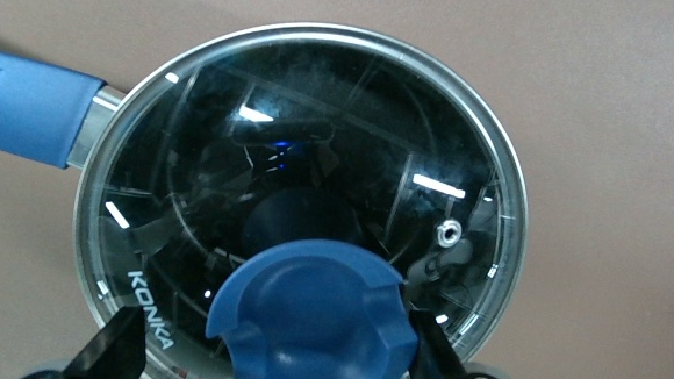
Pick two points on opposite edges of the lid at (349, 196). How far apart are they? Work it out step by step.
True size ≈ 16.8 cm
Edge pixels: (80, 273), (512, 150)
Apparent size = √((512 − 80)² + (273 − 150)²) = 449 px
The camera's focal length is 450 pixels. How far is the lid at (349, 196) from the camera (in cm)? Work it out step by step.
Distance from the camera = focal length × true size ÷ apparent size = 450 × 16.8 ÷ 449 = 16.8 cm
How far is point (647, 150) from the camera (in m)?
0.26
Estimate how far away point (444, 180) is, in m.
0.17
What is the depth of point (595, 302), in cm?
28.8
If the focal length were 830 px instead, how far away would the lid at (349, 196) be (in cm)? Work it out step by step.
Distance from the camera = focal length × true size ÷ apparent size = 830 × 16.8 ÷ 449 = 31.1 cm
